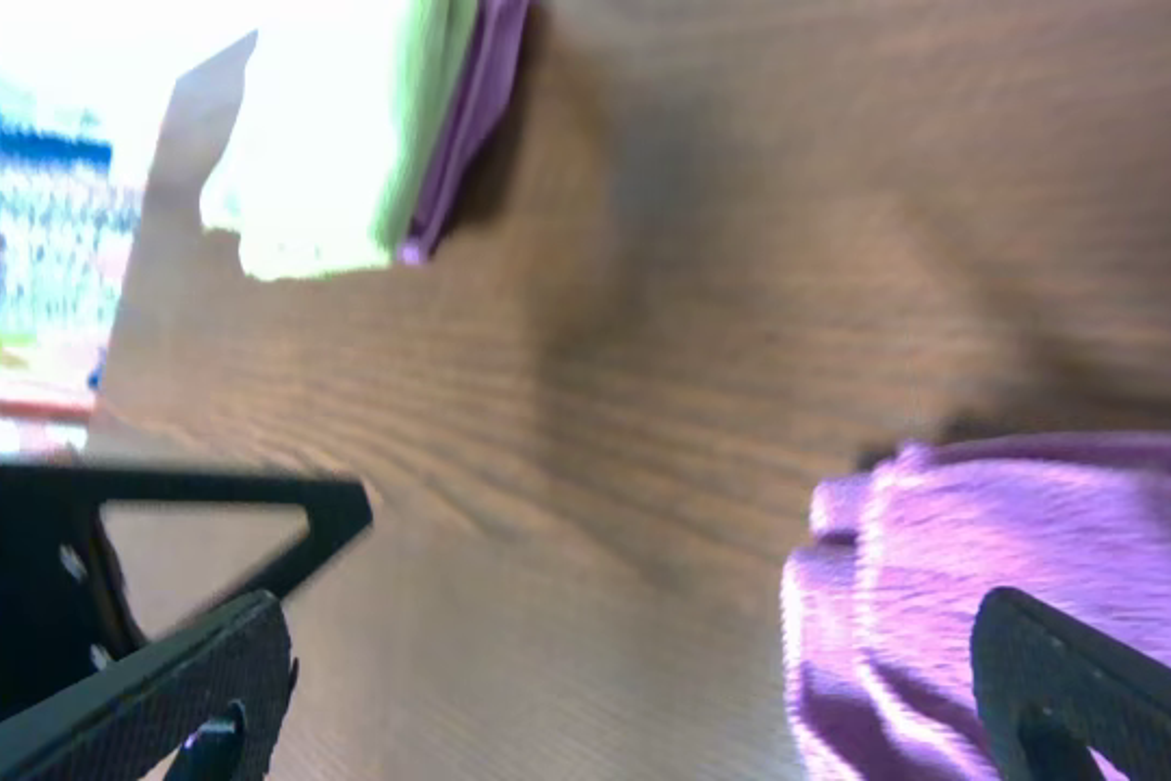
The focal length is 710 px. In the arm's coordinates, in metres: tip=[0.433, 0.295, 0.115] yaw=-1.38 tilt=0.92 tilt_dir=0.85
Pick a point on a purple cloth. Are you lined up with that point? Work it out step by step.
Purple cloth: pixel (1150, 530)
Spot straight below the gripper: (858, 615)
Gap right in the picture ≈ 0.056 m
Gap up in the picture ≈ 0.017 m
Picture right, in the arm's axes = (cos(yaw), sin(yaw)) = (cos(-1.38), sin(-1.38)) = (0.190, -0.982)
Picture up, in the arm's axes = (-sin(yaw), cos(yaw)) = (0.982, 0.190)
Move = gap right · picture right + gap up · picture up = 0.056 · (0.190, -0.982) + 0.017 · (0.982, 0.190) = (0.027, -0.052) m
New position = tip + move = (0.433, 0.295) + (0.027, -0.052) = (0.460, 0.243) m
Length of the move = √(0.027² + (-0.052)²) = 0.059 m
Lined up (within 0.02 m)? 0.059 ≥ 0.02, so no
